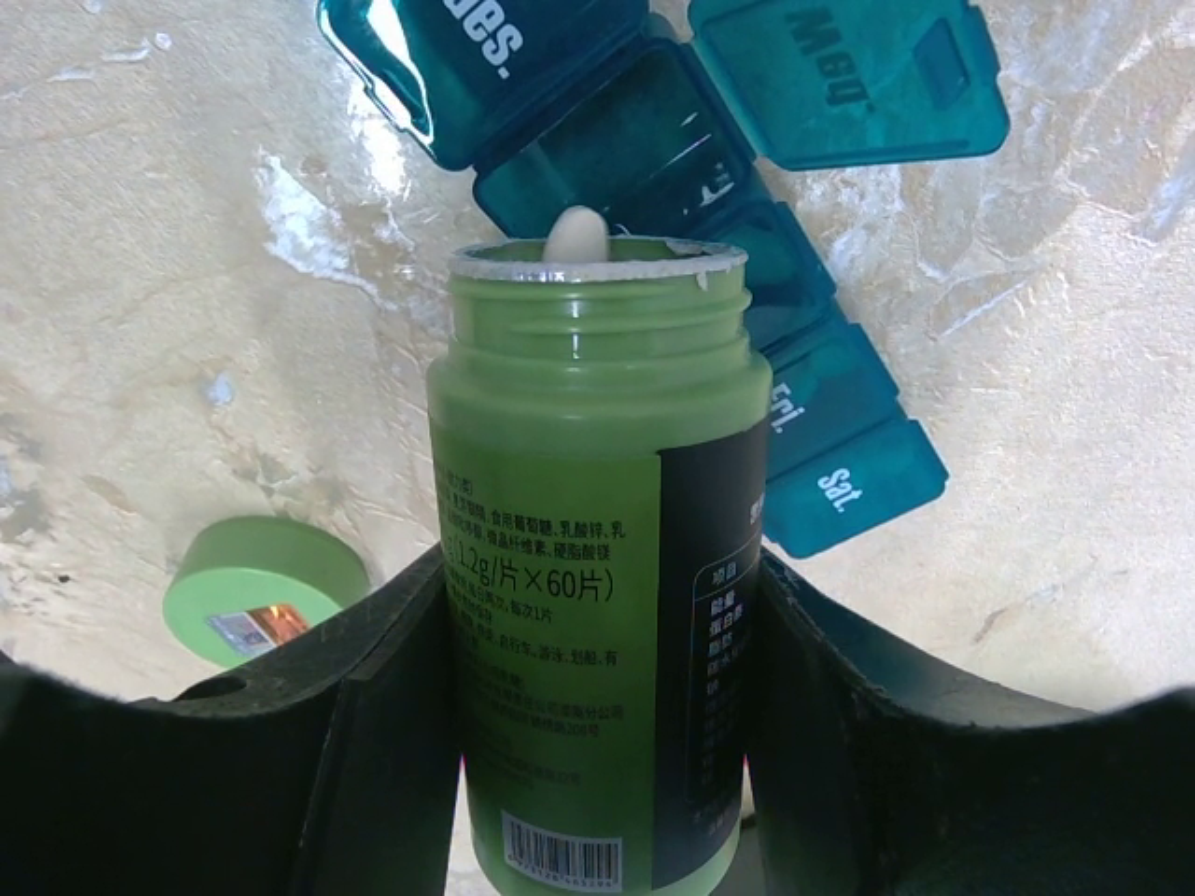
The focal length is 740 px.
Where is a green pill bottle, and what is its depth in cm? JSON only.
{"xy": [600, 391], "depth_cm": 8.5}
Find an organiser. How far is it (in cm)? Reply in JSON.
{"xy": [574, 103], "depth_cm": 10.5}
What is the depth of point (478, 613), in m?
0.100
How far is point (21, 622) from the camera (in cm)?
21.7
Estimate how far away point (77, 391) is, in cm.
16.3
